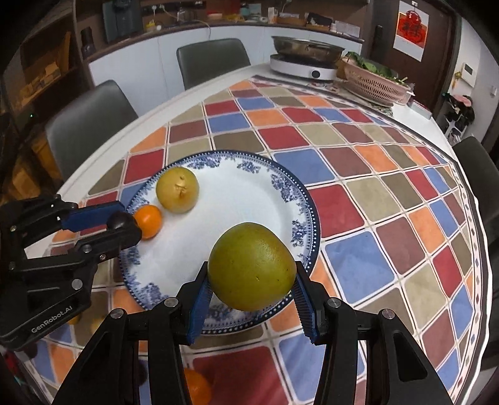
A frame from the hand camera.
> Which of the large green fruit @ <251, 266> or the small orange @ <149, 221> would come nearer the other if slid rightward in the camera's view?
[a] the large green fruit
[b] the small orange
b
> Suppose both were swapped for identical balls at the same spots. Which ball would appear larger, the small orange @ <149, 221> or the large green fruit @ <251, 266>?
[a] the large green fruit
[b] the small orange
a
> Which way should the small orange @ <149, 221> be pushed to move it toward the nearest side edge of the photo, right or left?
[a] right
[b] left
b
